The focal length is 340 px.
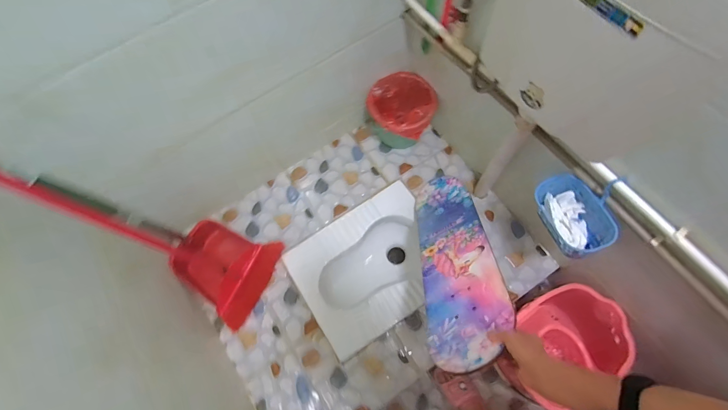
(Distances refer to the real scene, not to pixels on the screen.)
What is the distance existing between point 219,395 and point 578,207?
1033mm

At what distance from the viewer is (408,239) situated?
136.8 cm

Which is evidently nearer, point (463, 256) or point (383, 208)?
point (463, 256)

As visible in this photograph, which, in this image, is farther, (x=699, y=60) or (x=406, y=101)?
(x=406, y=101)

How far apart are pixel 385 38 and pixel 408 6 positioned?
226 millimetres

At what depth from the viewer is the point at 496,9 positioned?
0.63 meters

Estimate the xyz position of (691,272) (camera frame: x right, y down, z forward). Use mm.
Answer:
(688, 141, 707)

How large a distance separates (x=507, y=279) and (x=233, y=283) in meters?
0.90

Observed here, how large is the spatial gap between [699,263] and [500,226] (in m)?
0.57

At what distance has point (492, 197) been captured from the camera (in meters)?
1.24

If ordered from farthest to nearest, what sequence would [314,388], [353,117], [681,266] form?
[353,117] → [314,388] → [681,266]

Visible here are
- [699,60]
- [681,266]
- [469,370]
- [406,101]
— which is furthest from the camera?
[406,101]

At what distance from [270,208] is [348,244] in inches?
13.12

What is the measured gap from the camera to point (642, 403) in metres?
0.38

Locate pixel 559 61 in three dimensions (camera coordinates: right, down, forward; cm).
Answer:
(33.8, -24.6, 58.0)

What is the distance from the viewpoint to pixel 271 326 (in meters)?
1.13

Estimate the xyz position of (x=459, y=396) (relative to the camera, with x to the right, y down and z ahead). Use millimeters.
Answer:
(316, 636, 1118)

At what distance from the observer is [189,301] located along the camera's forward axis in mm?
1077

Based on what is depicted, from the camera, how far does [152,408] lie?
0.64m

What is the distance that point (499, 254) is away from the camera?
1.19m

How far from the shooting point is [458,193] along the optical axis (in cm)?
113.1

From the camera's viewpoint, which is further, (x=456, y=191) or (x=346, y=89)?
(x=346, y=89)

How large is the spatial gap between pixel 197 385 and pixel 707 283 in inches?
45.32
